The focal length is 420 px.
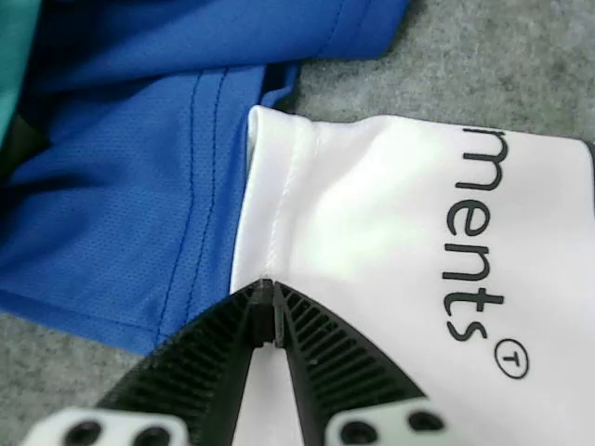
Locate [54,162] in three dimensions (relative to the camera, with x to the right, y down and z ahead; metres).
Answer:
(-0.068, -0.017, 0.125)

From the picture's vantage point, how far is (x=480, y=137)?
5.16 inches

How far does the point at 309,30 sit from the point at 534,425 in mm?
131

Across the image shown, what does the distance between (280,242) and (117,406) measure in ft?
0.20

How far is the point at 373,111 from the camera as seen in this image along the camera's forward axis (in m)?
0.14

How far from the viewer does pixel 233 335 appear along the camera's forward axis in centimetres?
10.2

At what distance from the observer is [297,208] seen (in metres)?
0.12

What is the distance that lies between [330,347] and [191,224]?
56 millimetres

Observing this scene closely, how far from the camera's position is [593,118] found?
0.443ft

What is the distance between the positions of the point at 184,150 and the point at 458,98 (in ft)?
0.28

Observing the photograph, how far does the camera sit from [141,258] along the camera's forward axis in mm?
127

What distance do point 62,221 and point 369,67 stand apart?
0.348ft

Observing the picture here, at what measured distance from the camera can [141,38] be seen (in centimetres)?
12.0

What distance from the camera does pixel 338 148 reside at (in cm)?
12.4

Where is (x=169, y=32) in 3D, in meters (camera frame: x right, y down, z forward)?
(-0.033, -0.052, 0.119)

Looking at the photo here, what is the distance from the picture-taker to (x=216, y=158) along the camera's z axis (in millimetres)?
123

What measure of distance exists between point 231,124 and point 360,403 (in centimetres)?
8.0

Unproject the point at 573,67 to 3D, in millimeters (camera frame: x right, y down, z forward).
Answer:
(92, -49, 136)
